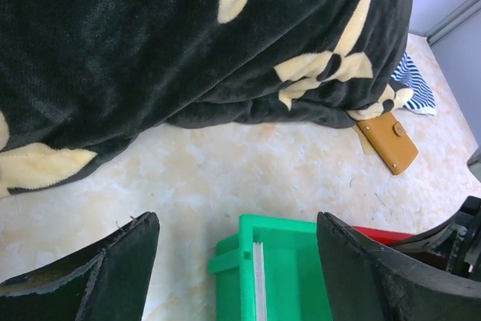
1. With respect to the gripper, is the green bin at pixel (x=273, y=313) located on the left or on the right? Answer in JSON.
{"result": "right"}
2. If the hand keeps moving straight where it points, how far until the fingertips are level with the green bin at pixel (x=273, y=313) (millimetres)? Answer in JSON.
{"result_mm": 27}
